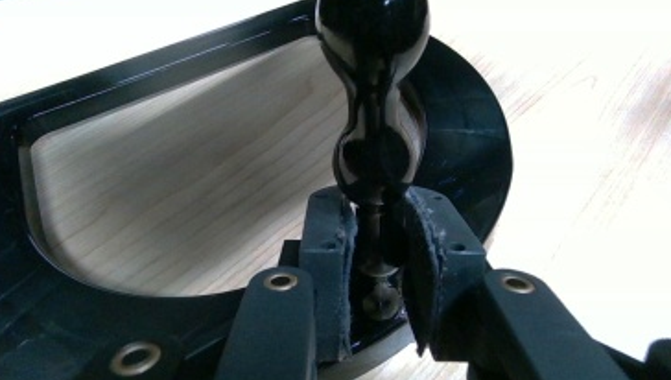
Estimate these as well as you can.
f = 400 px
Input: Does pixel (109, 91) appear deeper in the image than pixel (541, 253)? True or false?
Output: True
Input: Please compare pixel (441, 155) and pixel (507, 48) and say which is nearer to the camera. Tell me briefly.
Output: Going with pixel (441, 155).
Input: Which is the far one, pixel (493, 47) or pixel (434, 89)? Answer in a sentence.
Output: Pixel (493, 47) is deeper.
Input: What's the camera's distance to pixel (319, 102)? I need it in cm. Round it. Answer in a sentence.
Output: I'd estimate 23 cm.
Input: So how far is pixel (541, 253) from pixel (493, 47)? I need it in cm. Round it. Tell me briefly.
Output: About 16 cm, straight-line.
Input: What is the direct line distance between pixel (441, 155) and pixel (109, 91)? I need it in cm. Round it. Tell me briefly.
Output: Around 19 cm.
